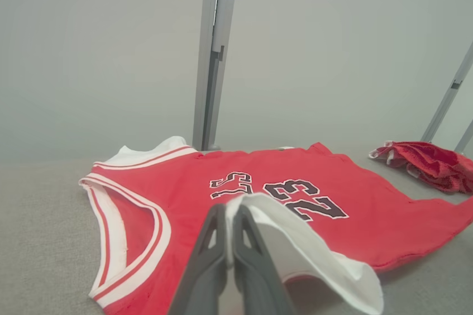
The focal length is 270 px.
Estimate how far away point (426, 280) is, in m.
0.272
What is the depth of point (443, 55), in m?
0.922
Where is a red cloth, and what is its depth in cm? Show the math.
Position in the image: (433, 163)
Opposite edges: (424, 181), (439, 147)
Apparent size = sqrt((439 - 424)^2 + (181 - 147)^2) = 37 px
True size ≈ 6.0 cm
Distance from the camera = focal length * true size / apparent size = 270 * 6.0 / 37 = 43.8 cm
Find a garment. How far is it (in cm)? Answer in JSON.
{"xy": [156, 188], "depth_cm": 33.1}
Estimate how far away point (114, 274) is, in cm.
22.0
